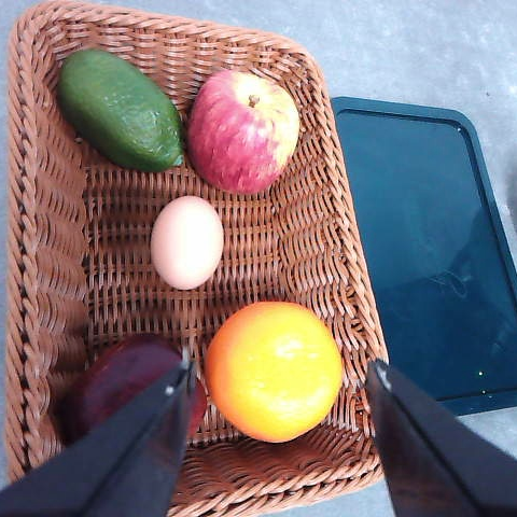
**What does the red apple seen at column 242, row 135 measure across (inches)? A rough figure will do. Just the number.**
3

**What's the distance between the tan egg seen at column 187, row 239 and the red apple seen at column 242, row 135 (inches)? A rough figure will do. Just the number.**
3

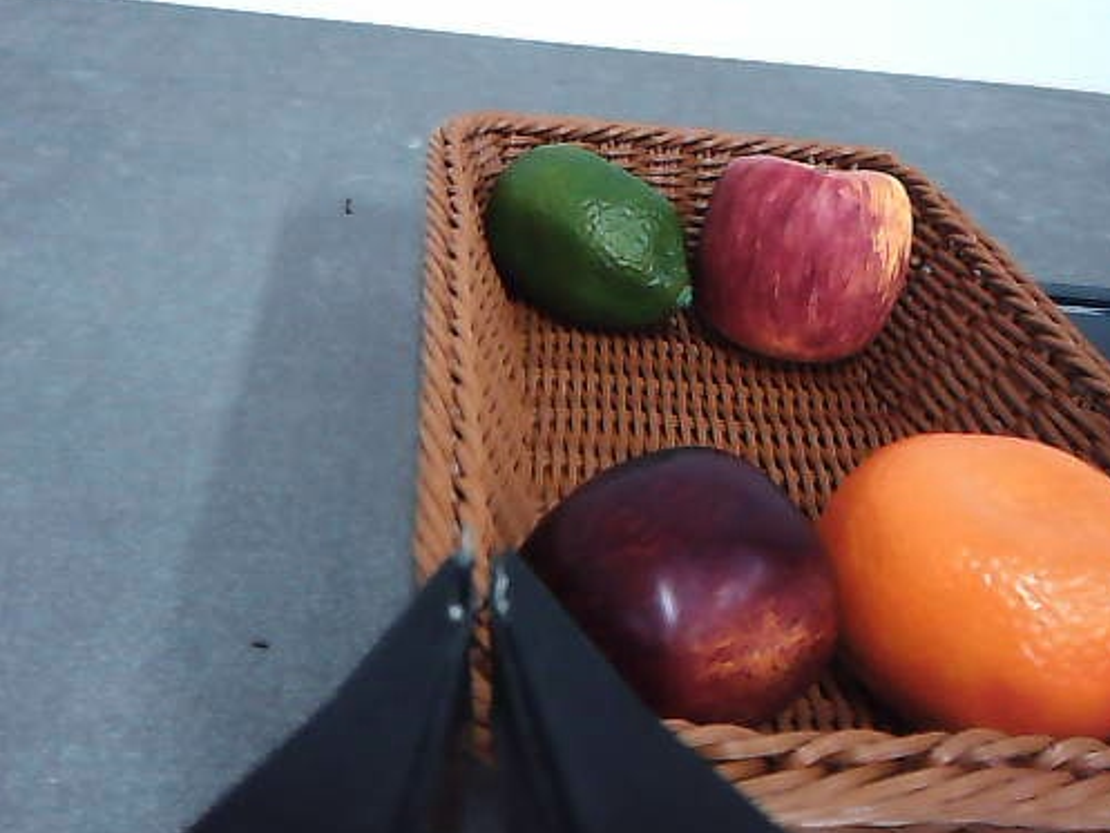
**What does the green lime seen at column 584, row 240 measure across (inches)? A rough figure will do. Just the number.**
3

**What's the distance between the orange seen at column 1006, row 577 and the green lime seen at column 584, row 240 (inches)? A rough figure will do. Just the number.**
7

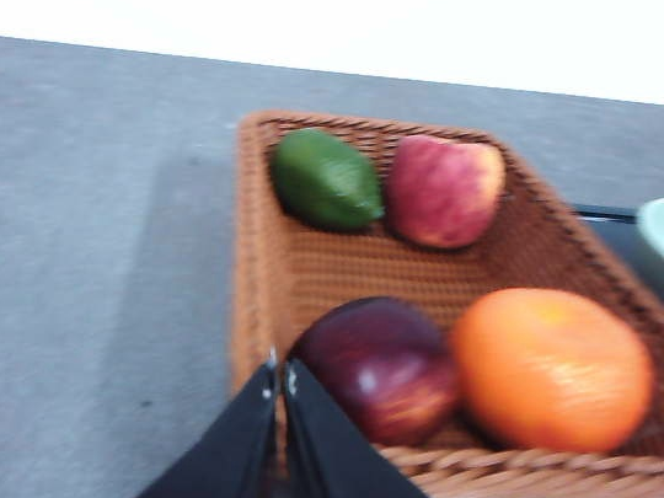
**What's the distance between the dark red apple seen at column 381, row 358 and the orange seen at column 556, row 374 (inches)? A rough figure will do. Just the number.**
3

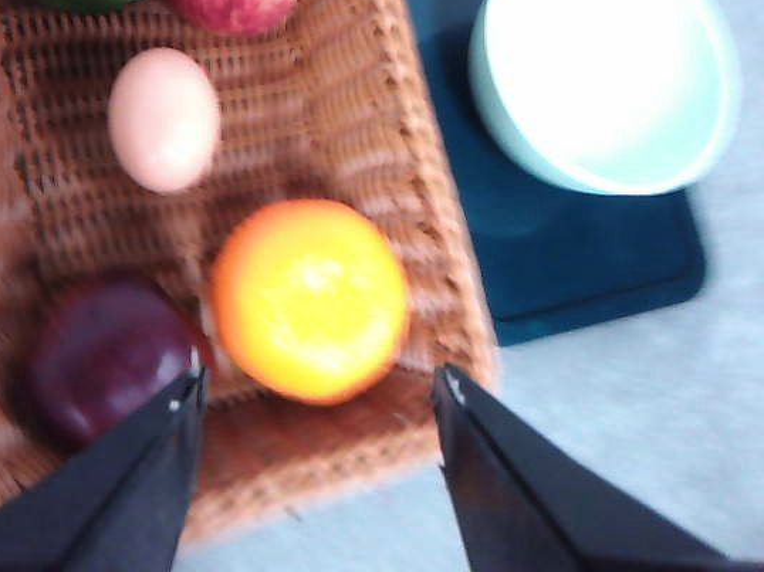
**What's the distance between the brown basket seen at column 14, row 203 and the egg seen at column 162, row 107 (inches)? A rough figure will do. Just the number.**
3

